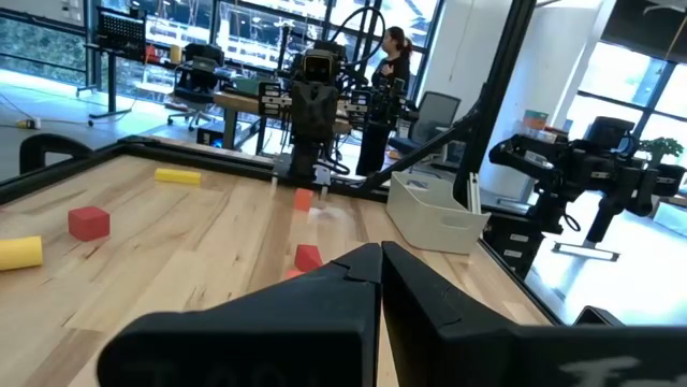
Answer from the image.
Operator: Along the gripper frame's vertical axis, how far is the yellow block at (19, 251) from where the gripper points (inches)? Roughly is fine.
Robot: Shift 4 in down.
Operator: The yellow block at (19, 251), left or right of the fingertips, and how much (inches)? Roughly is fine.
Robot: 13 in to the left, roughly.
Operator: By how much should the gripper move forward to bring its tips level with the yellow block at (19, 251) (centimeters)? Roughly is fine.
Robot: Looks like 20 cm.
